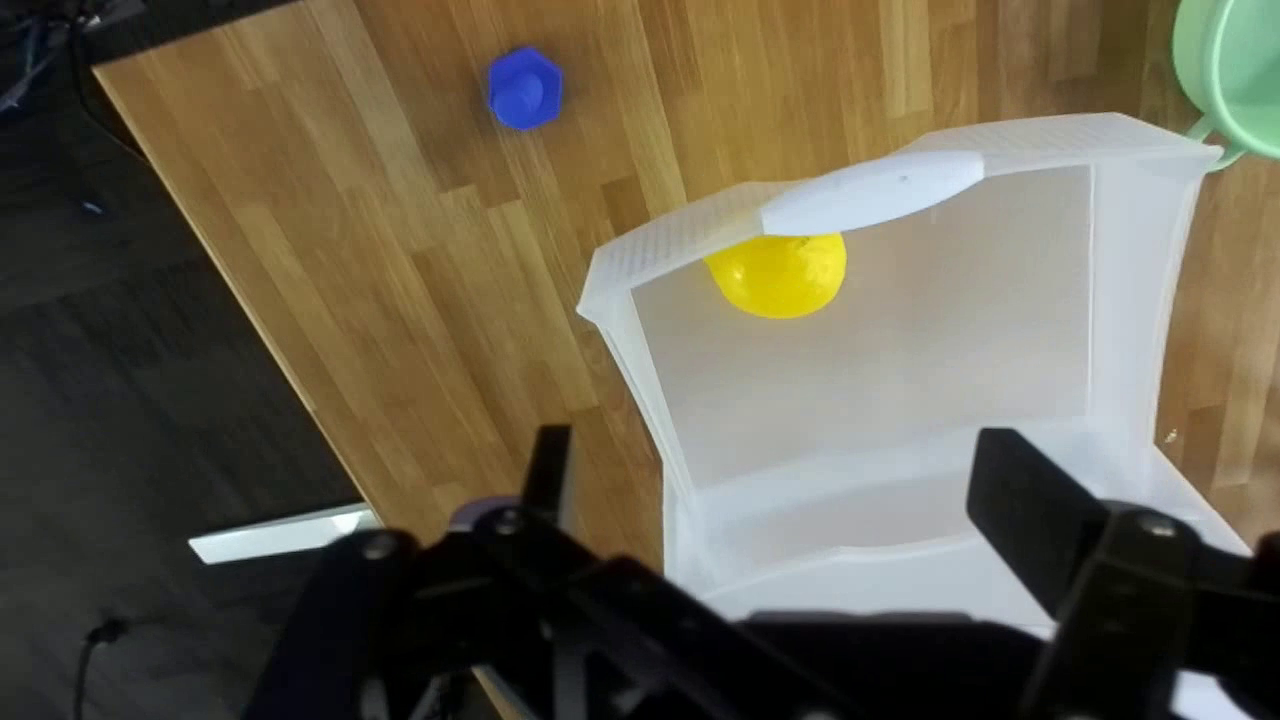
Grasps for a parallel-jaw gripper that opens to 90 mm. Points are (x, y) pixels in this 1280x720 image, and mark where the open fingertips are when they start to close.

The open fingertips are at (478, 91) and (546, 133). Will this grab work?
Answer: Yes

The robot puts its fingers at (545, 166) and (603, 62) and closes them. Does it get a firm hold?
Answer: No

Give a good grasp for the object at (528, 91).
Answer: [[491, 137], [564, 33]]

